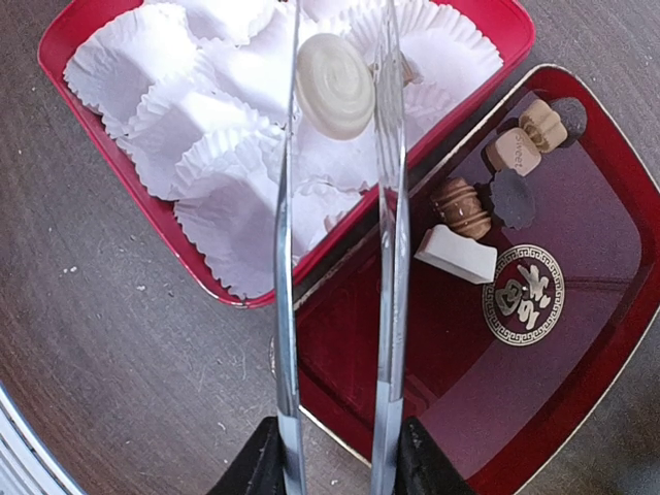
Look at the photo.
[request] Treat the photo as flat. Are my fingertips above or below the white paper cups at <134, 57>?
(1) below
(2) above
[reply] 1
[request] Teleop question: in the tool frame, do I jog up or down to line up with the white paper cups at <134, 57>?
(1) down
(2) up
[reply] 2
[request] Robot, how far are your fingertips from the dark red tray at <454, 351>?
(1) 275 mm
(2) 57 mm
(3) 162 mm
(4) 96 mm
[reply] 4
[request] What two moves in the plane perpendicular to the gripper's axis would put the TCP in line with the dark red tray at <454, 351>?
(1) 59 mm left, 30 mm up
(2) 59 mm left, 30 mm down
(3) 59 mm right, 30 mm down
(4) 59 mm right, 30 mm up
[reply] 3
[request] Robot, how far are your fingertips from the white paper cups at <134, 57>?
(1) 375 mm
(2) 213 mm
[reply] 2
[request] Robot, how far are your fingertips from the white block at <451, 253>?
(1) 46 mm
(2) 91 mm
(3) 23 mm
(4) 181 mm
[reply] 2
